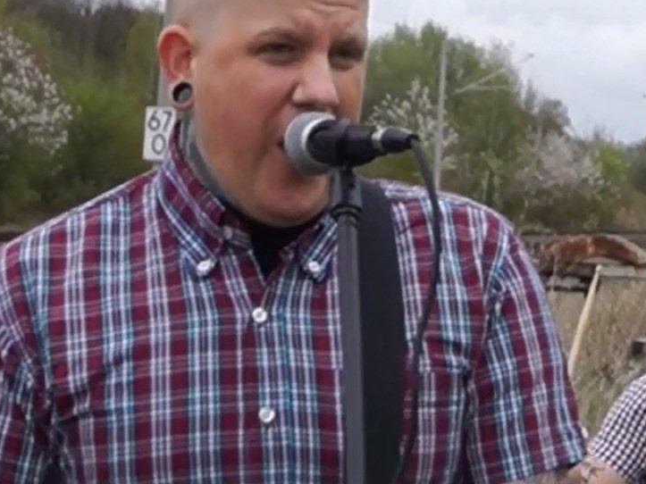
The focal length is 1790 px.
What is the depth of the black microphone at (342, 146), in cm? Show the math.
Opposite edges: (286, 127), (412, 148)
Physical size parallel to the image plane ~ 14.2 cm
Size in the image = sqrt((412 - 286)**2 + (148 - 127)**2) = 128 px
Depth = focal length * physical size / size in the image = 1790 * 14.2 / 128 = 198.6 cm
